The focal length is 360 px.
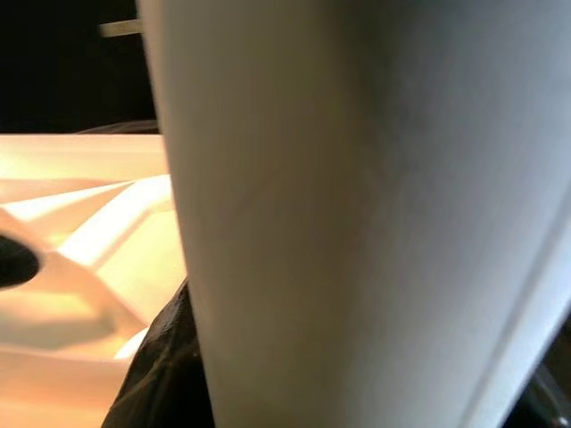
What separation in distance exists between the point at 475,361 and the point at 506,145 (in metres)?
0.037

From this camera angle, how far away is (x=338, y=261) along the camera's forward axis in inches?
2.13

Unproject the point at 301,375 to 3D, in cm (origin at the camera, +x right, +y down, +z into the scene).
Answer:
(0.3, 2.9, 6.2)

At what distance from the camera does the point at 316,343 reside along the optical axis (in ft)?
0.193

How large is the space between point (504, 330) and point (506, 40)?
1.79 inches

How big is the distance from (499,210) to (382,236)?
0.017 meters

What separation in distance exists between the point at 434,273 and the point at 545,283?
0.074 feet

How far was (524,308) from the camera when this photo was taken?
60 mm

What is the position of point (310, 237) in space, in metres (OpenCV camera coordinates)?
(0.004, 0.005, 0.054)

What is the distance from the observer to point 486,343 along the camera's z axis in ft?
0.197

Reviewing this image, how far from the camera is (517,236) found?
0.054 m

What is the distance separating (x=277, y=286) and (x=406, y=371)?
0.086 feet

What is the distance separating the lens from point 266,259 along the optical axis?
0.058 m

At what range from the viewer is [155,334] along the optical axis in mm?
67

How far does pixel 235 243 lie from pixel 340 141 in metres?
0.025

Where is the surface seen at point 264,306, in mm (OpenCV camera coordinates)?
(-4, 17, 60)

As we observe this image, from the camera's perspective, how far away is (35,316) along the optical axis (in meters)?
0.179

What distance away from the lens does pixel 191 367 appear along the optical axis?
6.2 cm
